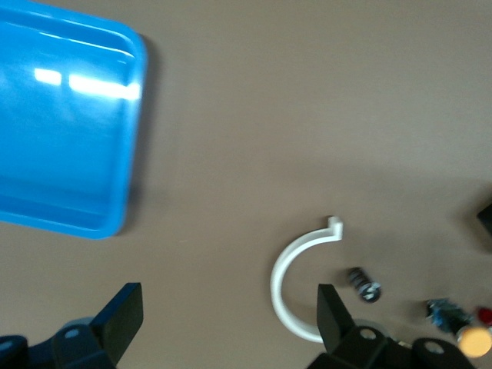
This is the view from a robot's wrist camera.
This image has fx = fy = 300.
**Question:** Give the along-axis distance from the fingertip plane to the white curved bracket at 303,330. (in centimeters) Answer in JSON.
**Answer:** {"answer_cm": 24.1}

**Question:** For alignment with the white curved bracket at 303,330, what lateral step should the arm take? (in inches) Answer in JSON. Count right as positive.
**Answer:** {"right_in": 3.4}

